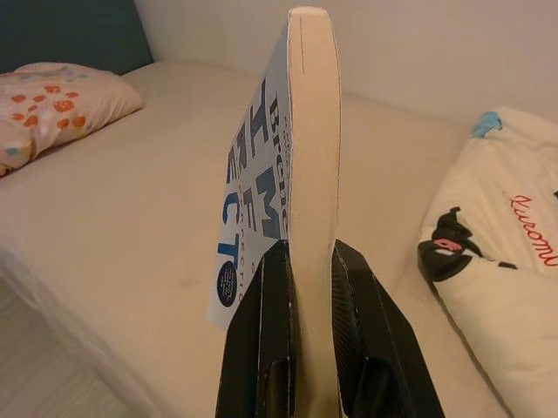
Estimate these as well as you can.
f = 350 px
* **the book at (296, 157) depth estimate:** 9.3 cm
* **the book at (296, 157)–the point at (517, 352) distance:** 42.4 cm
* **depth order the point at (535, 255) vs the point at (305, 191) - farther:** the point at (535, 255)
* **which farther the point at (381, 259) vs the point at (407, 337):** the point at (381, 259)
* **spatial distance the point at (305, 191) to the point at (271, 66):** 5.1 cm
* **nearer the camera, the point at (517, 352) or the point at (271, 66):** the point at (271, 66)
